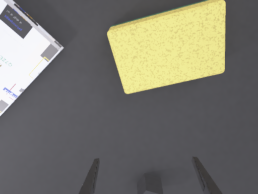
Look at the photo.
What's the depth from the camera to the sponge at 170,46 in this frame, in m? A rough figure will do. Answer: About 0.16 meters
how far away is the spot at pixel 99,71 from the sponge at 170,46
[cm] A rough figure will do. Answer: About 8 centimeters
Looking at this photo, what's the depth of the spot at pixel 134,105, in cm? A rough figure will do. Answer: About 22 centimeters
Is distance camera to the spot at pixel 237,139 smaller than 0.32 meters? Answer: Yes
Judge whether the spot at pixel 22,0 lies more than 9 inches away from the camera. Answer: No
